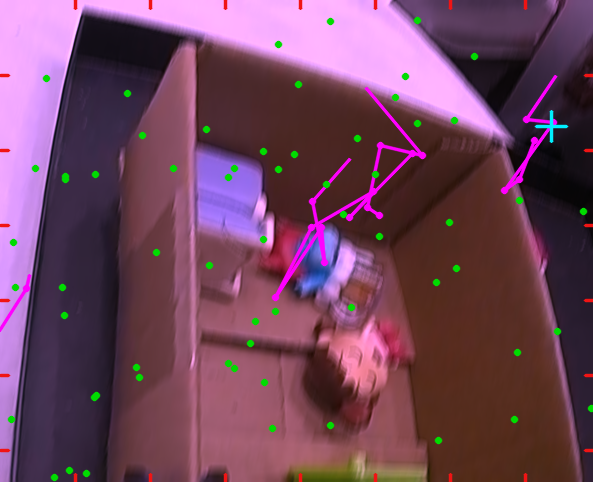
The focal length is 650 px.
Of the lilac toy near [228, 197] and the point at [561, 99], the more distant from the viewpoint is the point at [561, 99].
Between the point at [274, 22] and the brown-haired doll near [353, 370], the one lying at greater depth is the point at [274, 22].
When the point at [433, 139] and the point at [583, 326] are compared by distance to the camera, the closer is the point at [433, 139].
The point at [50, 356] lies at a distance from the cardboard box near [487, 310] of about 8 inches.
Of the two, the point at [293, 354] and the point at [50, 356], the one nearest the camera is the point at [50, 356].
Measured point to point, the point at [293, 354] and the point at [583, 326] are 10 inches apart.
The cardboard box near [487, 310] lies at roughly 11 inches from the camera.
